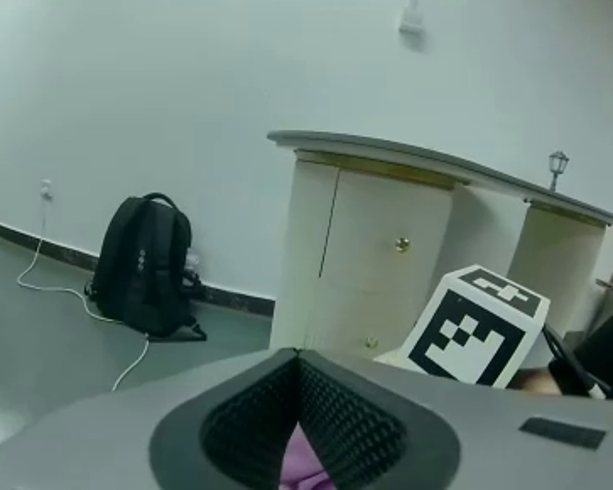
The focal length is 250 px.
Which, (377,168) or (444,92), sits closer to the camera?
(377,168)

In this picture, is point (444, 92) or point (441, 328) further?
point (444, 92)

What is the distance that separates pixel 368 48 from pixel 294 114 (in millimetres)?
388

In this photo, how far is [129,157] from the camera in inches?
37.53

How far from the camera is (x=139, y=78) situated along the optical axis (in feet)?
2.760

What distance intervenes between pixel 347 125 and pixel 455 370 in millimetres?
919

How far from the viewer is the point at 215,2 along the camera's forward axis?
2.410 ft

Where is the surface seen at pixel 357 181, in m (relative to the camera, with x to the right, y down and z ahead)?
(0.091, -0.113, 0.441)

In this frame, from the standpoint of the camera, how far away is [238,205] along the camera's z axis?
0.990 meters

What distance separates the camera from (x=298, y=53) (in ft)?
2.631

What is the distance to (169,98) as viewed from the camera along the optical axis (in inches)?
34.14

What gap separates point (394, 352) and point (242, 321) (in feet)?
2.657

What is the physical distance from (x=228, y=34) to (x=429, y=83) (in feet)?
2.672

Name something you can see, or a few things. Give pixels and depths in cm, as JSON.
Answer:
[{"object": "curved cream counter", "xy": [355, 239], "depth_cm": 46.8}, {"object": "plain white wall", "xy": [186, 61], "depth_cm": 81.8}, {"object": "black backpack", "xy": [147, 269], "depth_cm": 85.1}]

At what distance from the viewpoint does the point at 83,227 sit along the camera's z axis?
42.40 inches

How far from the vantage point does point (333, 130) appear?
89.0cm

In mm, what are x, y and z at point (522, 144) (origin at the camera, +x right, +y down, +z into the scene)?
(947, -417, 864)

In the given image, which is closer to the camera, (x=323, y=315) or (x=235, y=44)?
(x=323, y=315)
